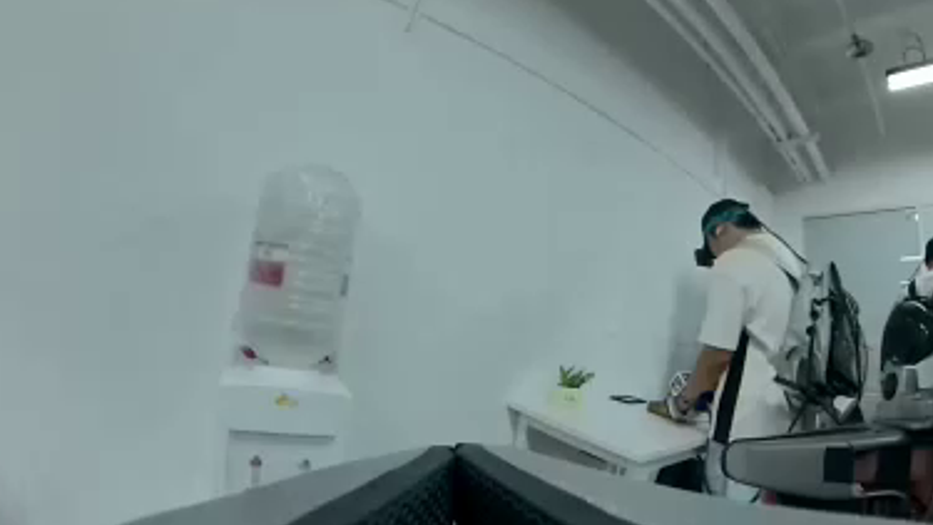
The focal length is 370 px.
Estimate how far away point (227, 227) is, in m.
0.97
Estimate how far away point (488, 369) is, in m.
1.36
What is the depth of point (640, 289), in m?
1.86
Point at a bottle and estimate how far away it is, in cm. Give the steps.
Position in the image: (299, 257)
Edge pixels: (250, 258), (348, 274)
Size in the image = sqrt((348 - 250)^2 + (274 - 258)^2) = 99 px
Actual size: about 24.1 cm
Distance from the camera = focal length * actual size / size in the image = 370 * 24.1 / 99 = 90.1 cm
